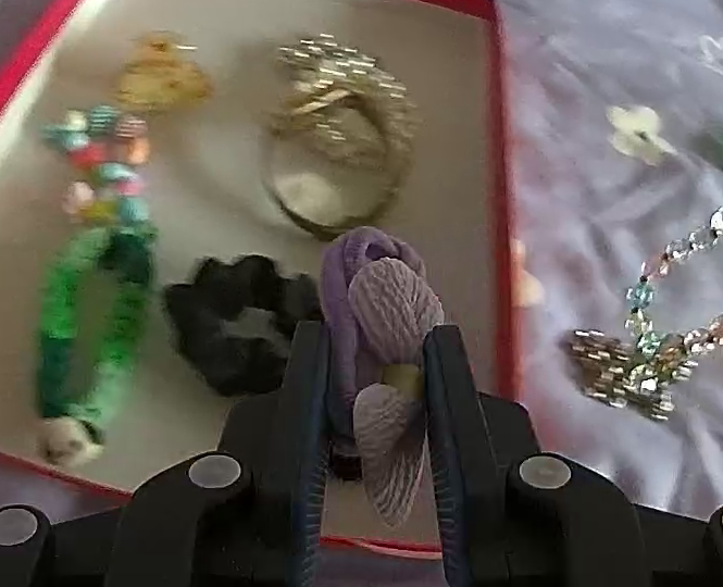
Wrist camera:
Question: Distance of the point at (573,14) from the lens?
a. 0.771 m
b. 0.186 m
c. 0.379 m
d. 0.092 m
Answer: c.

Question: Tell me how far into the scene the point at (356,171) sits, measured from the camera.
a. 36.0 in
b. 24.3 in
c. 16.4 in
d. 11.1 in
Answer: d.

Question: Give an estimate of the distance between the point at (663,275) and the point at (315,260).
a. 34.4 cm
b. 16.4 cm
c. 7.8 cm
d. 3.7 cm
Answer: b.

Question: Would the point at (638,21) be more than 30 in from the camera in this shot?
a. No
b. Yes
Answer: a.

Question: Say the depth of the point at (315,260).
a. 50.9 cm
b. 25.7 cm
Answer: b.

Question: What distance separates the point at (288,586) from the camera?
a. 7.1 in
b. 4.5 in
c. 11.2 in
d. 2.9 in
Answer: d.

